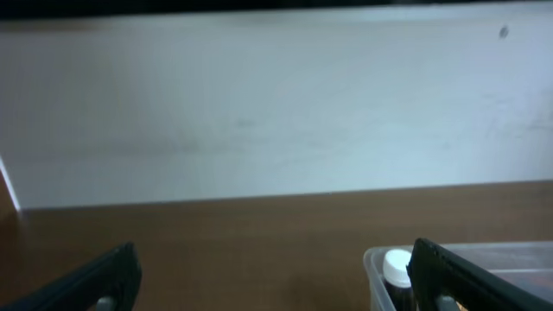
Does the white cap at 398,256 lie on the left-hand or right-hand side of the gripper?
Right
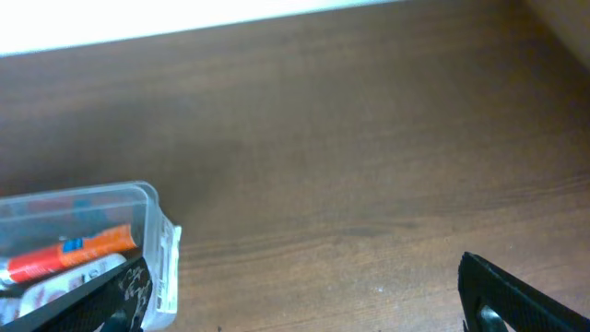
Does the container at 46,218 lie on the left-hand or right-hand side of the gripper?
Left
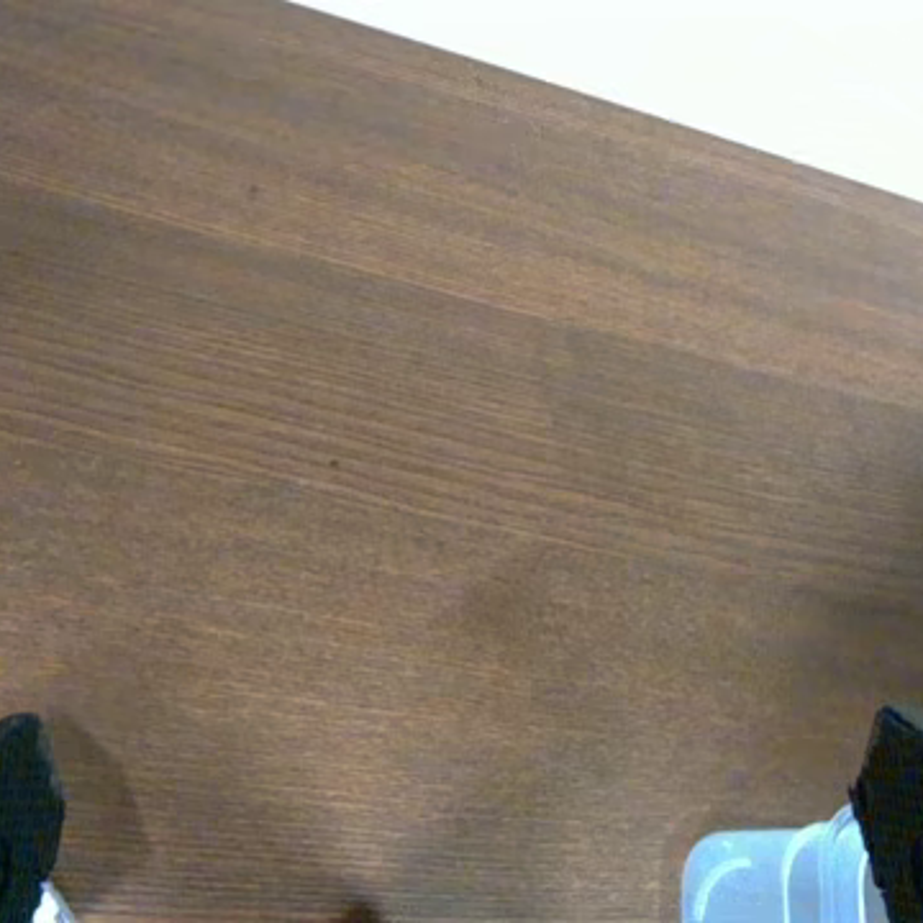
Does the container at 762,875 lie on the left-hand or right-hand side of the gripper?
Right
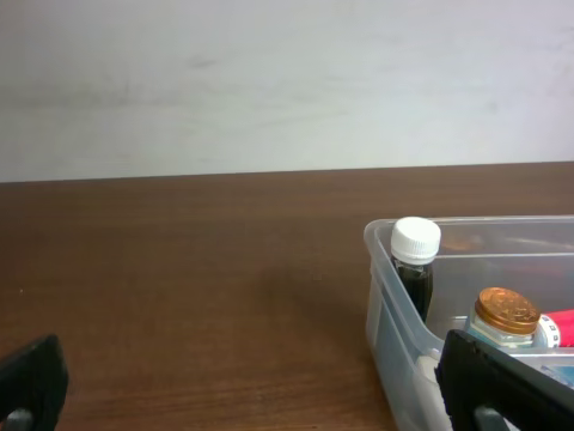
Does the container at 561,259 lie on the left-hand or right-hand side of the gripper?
Right
